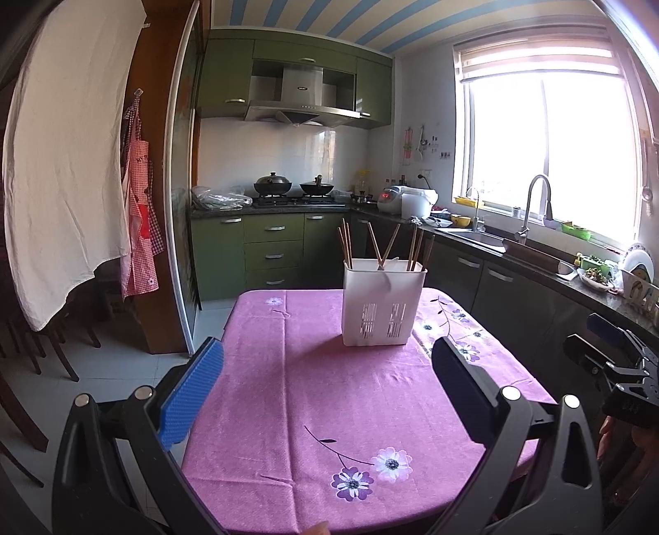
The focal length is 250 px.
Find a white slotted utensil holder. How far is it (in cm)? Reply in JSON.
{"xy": [381, 305], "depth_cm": 44.0}
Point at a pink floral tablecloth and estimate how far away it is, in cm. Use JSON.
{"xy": [330, 412], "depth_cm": 32.0}
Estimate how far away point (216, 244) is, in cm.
176.5
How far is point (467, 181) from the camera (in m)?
1.677
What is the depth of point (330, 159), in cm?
242.5
